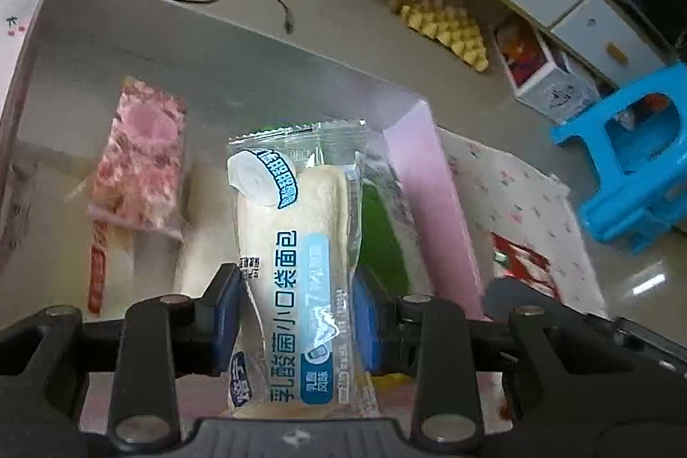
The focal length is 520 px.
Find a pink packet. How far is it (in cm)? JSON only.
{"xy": [145, 163], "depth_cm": 20.7}
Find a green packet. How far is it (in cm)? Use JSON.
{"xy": [385, 240], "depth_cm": 21.8}
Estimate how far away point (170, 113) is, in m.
0.233
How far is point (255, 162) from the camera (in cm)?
15.5
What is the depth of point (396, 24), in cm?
117.2
